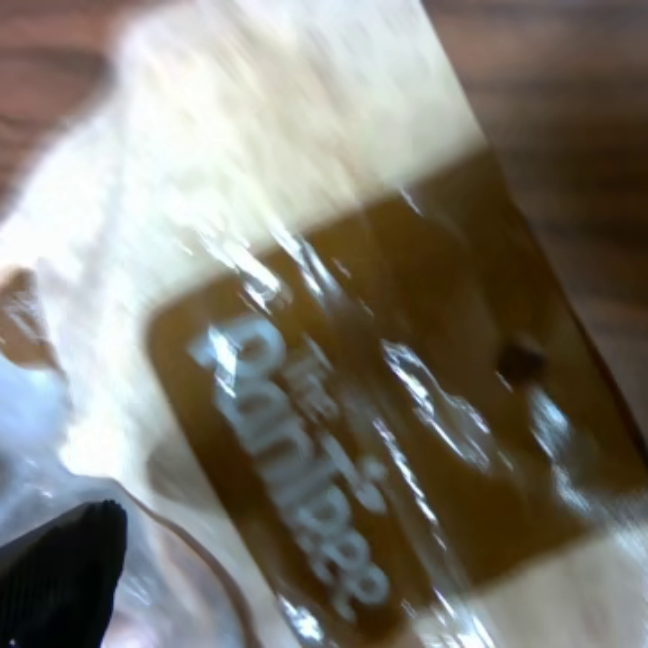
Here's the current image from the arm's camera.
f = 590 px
> Horizontal and vertical move so the jaws point at the snack bag located at 251,333?
Needs 3.0 centimetres to the left and 2.3 centimetres up to point at the snack bag located at 251,333.
> 4.1 centimetres forward along the gripper axis — would that still leave it short of the snack bag located at 251,333? (Y/N)
N.
